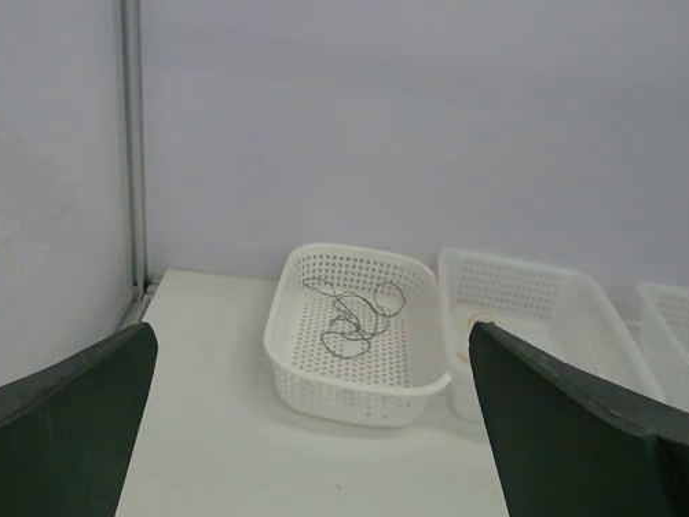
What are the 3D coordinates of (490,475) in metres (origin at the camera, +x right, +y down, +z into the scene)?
(0.174, 0.259, 0.645)

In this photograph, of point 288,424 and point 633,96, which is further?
point 633,96

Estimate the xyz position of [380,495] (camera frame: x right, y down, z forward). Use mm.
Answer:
(40, 263, 593)

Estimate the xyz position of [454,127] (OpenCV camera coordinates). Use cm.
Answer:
(16.8, -20.1, 84.2)

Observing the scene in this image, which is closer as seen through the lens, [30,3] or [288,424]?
[30,3]

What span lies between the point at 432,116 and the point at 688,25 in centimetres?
36.8

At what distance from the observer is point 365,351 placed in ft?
2.680

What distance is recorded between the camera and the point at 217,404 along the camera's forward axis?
0.676 meters

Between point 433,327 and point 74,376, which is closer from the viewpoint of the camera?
point 74,376

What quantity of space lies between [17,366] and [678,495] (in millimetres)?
633

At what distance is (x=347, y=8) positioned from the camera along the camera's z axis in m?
0.754

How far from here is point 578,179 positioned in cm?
89.2

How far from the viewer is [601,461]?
8.3 cm

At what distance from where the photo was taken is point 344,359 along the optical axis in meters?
0.793

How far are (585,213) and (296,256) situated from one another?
488 millimetres

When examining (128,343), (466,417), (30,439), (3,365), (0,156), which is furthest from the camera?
(466,417)

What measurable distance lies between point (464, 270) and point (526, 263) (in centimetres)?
10.6

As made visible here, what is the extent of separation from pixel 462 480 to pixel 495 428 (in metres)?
0.555

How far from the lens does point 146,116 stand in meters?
0.816

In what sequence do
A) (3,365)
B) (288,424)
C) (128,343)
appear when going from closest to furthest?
(128,343) → (3,365) → (288,424)

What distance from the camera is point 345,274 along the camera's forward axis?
37.09 inches

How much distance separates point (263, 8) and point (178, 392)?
1.753ft

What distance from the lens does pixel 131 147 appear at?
82.5 centimetres
